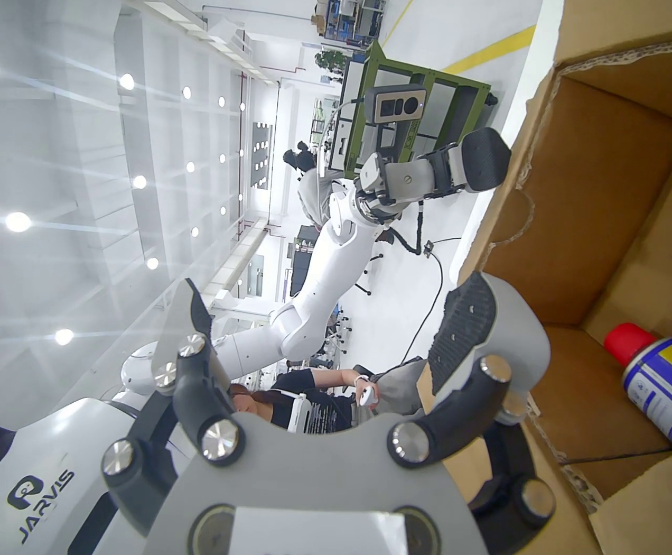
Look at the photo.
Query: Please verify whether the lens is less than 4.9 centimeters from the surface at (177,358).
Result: No.
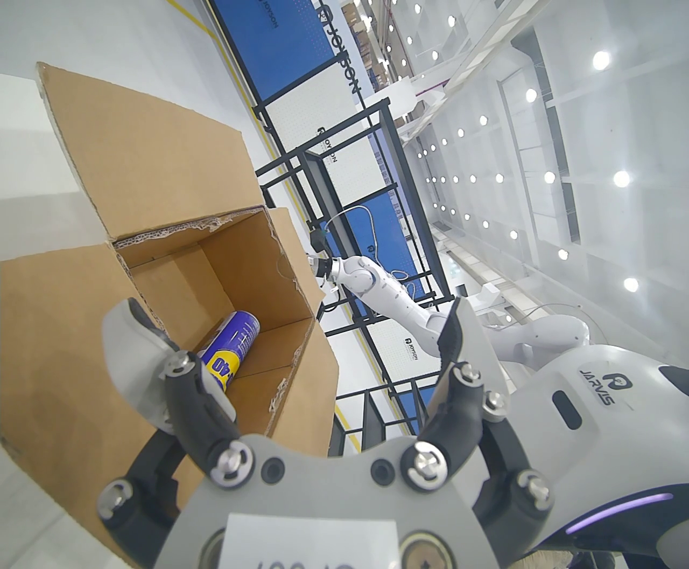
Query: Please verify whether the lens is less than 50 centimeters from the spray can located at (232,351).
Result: Yes.
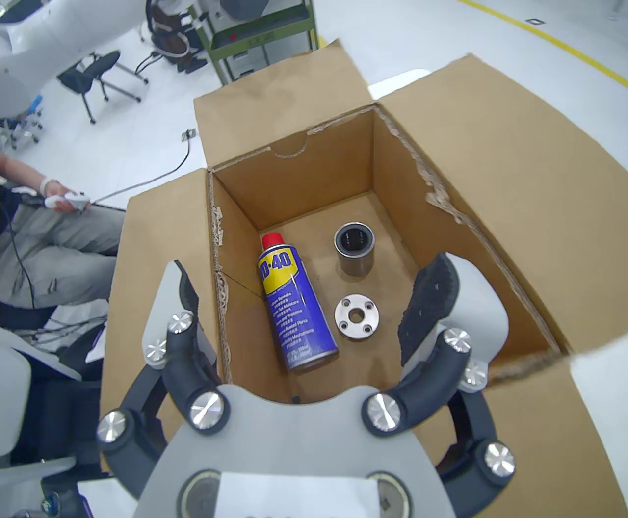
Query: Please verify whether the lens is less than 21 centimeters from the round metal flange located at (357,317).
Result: No.
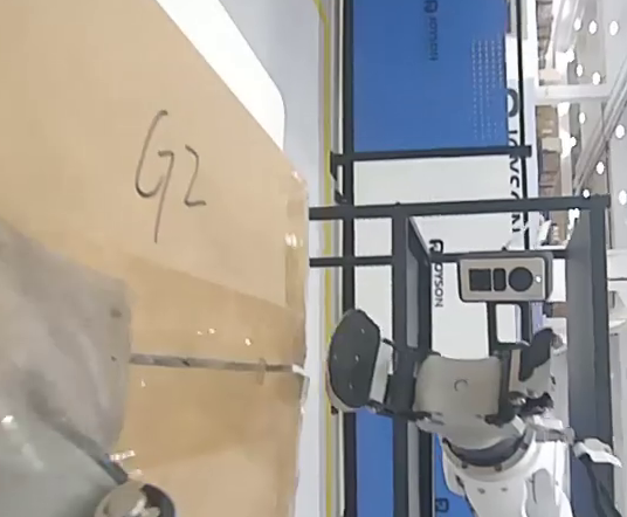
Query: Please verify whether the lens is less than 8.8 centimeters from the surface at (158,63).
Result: No.
